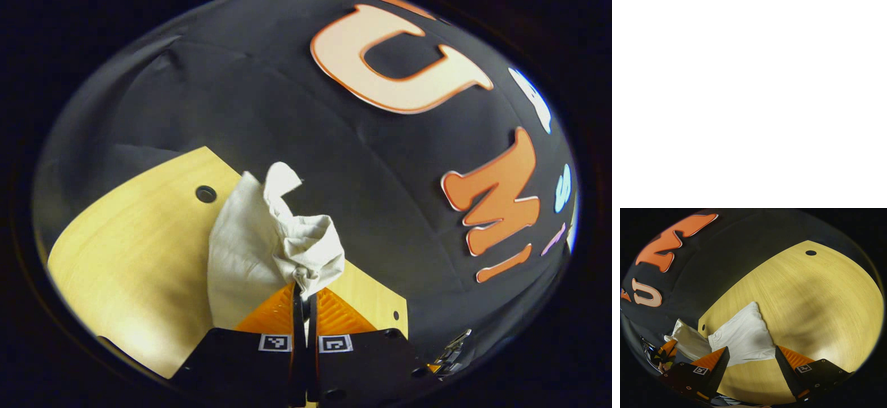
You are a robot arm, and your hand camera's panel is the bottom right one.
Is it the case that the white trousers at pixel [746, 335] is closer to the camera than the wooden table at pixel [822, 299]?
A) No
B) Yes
A)
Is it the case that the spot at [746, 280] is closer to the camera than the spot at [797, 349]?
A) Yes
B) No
B)
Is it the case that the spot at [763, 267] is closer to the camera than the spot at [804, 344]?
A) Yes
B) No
B)
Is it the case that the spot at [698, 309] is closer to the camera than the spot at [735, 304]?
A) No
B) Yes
A)
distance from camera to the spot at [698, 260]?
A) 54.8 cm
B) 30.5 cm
B)
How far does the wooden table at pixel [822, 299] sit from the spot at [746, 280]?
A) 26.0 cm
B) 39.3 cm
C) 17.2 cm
B)
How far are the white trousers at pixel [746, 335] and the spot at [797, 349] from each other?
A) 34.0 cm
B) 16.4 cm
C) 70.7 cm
B)
